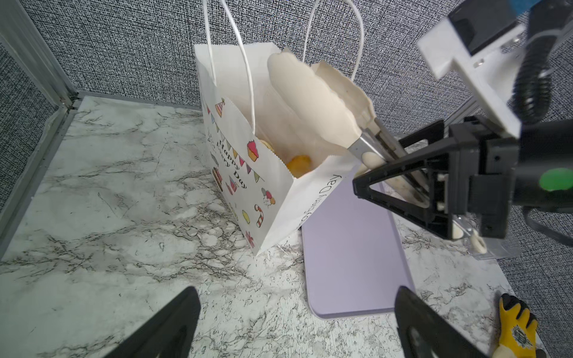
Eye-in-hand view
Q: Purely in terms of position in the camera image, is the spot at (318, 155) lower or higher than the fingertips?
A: In the camera image, the spot at (318, 155) appears higher than the fingertips.
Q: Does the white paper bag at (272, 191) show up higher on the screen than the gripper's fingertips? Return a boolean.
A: True.
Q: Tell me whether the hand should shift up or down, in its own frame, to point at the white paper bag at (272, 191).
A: Move the gripper down.
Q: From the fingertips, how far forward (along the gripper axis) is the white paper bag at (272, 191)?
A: Still 14.1cm.
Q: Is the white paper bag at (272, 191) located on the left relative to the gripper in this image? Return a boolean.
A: true
